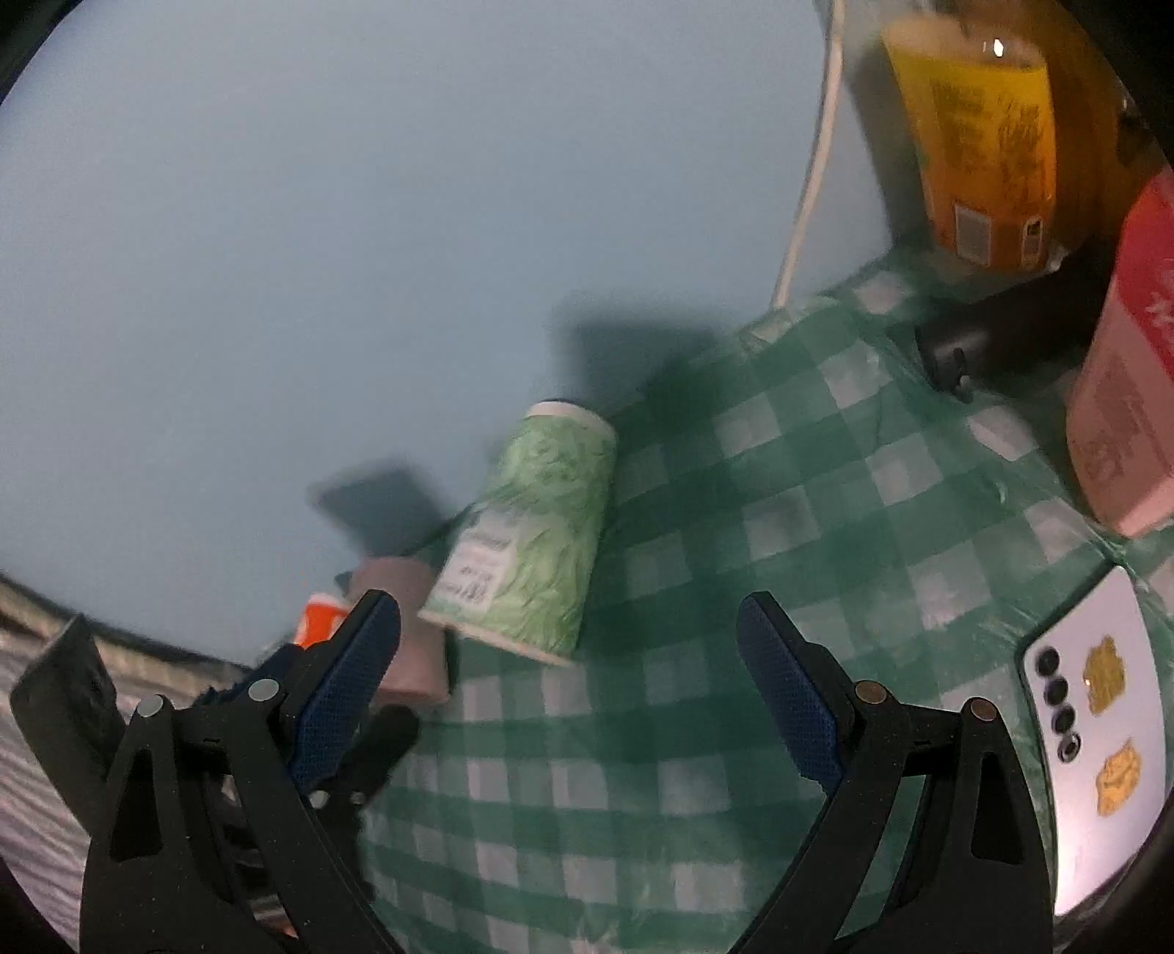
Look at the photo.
What's the range from the camera to the green-patterned paper cup? Reply in plain English. That's 20.2 centimeters.
I'm curious how wide the green-patterned paper cup is. Reply in plain English. Maybe 6.5 centimeters.
